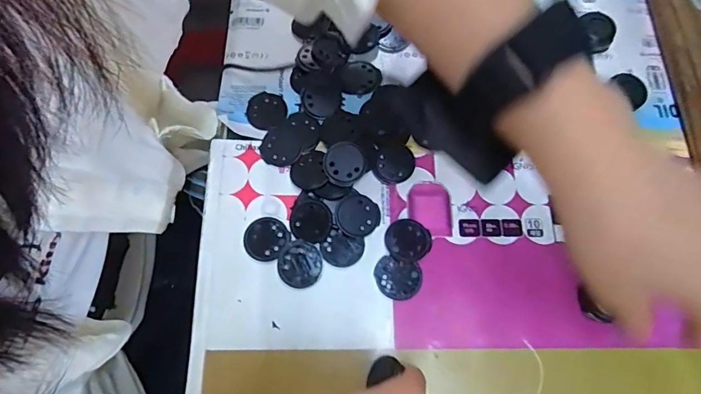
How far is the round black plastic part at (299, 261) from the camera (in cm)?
28.7
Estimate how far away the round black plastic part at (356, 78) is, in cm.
33.1
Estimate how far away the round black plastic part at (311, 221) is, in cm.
29.6
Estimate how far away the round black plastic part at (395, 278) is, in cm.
28.5
